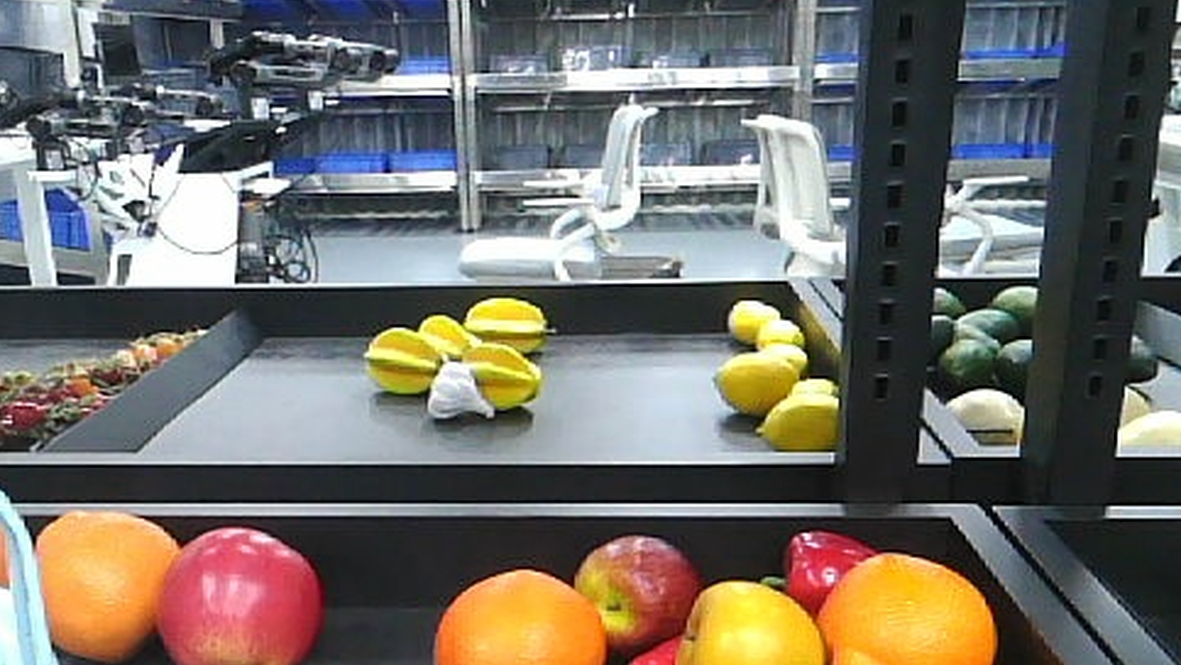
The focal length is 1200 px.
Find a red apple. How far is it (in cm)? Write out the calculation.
Location: (238, 619)
Edge pixels: (160, 608), (321, 608)
Size in the image = 321 - 160 = 161 px
Physical size ≈ 9.3 cm
Depth = focal length * physical size / size in the image = 1200 * 9.3 / 161 = 69.3 cm
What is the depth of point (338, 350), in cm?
154.9
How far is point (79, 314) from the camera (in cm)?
161.0
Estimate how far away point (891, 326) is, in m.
0.779
